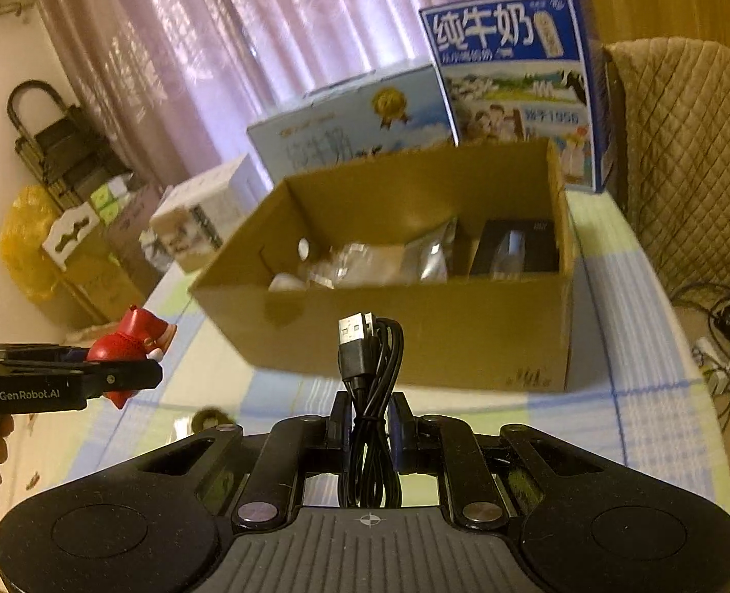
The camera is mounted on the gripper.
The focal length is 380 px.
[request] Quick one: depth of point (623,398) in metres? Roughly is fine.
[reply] 0.25
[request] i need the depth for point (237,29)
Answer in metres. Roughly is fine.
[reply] 1.13
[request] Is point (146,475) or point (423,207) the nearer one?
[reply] point (146,475)
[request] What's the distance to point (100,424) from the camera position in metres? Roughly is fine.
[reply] 0.45
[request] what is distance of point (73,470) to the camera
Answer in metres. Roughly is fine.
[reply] 0.39
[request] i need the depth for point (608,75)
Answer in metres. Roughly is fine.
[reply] 0.40
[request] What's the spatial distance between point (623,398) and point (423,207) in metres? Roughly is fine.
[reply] 0.30
